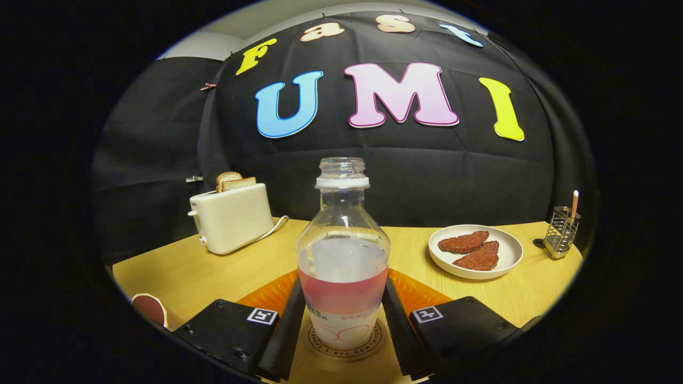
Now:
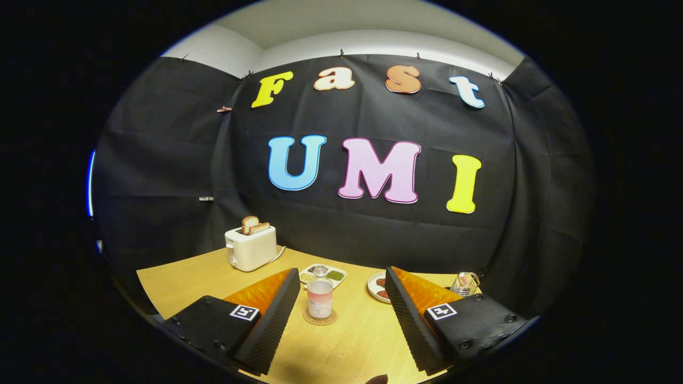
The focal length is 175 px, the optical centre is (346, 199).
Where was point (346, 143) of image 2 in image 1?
[348, 70]
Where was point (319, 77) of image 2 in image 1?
[305, 33]
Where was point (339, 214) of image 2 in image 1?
[356, 153]
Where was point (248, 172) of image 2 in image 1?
[235, 135]
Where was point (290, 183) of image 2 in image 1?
[284, 127]
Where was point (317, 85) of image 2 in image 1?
[303, 39]
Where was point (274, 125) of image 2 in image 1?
[260, 80]
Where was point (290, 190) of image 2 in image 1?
[285, 137]
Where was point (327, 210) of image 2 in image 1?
[338, 150]
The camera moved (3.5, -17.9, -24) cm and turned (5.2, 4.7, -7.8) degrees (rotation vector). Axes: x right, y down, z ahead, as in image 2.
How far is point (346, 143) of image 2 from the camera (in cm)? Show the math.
Same point in image 1: (348, 70)
Lens distortion: too large to triangulate
Depth ≈ 72.9 cm
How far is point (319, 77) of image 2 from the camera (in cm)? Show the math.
Same point in image 1: (305, 33)
Lens distortion: too large to triangulate
Depth ≈ 74.9 cm
